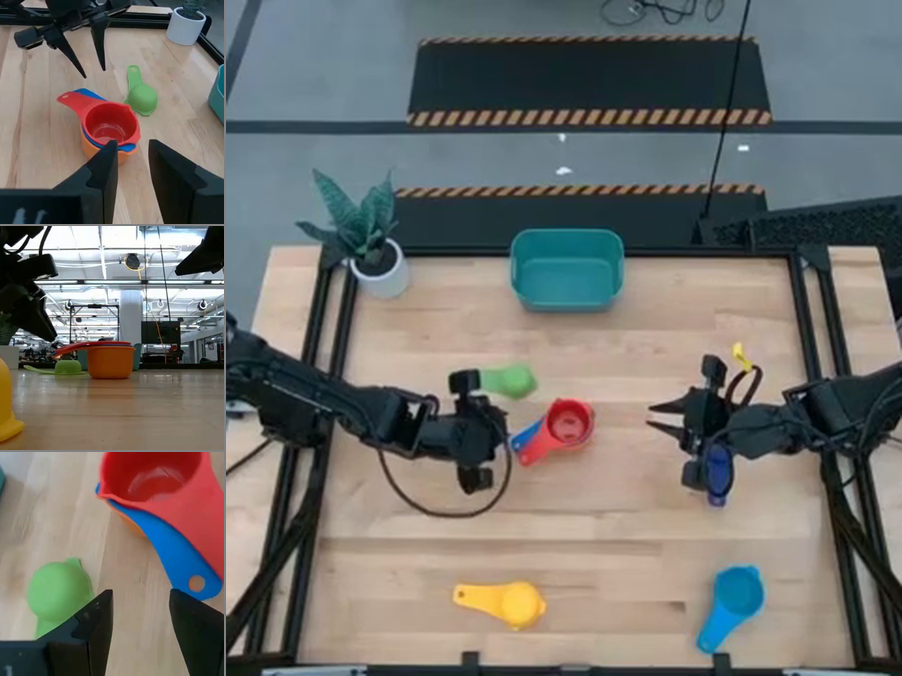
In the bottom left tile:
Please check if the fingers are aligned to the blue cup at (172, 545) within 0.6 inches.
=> no
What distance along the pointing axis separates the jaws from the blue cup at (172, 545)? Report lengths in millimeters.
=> 22
